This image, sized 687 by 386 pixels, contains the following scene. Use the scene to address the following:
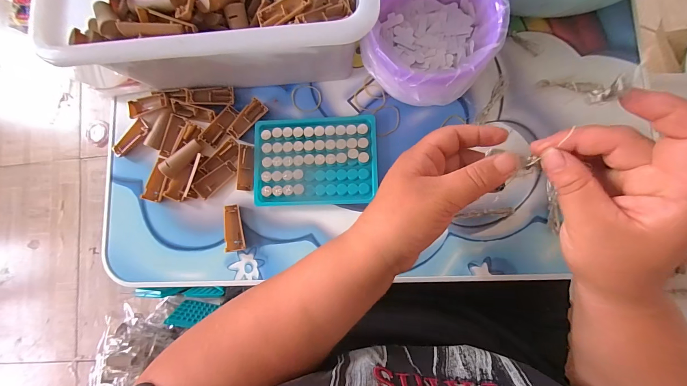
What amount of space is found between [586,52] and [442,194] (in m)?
0.27

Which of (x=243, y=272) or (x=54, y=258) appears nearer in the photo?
(x=243, y=272)

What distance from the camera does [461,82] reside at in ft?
0.82

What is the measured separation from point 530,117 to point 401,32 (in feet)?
0.53

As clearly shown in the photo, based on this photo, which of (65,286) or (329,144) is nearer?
(329,144)

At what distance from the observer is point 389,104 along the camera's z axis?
327mm

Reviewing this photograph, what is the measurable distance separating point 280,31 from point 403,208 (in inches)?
6.60

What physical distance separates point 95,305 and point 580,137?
1188 mm

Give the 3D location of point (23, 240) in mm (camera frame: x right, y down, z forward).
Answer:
(-956, 142, 900)

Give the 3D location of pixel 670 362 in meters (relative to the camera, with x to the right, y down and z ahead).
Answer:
(0.200, 0.104, 0.185)

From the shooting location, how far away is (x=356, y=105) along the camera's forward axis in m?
0.33

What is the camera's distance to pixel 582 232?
18.7cm

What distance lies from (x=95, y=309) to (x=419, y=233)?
1093 millimetres

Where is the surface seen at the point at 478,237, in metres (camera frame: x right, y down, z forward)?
(0.137, 0.045, 0.305)

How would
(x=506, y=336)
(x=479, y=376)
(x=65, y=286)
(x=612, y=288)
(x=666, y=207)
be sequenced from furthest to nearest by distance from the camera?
(x=65, y=286)
(x=506, y=336)
(x=479, y=376)
(x=612, y=288)
(x=666, y=207)

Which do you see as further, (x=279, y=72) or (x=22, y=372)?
(x=22, y=372)

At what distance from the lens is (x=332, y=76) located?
0.33 m

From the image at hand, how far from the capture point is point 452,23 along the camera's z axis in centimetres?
28.2

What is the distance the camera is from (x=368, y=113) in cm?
32.7

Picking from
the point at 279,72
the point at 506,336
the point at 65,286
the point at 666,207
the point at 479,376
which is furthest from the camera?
the point at 65,286

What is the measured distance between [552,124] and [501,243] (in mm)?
133

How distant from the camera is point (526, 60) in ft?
1.04

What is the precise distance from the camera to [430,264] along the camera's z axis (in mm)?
302
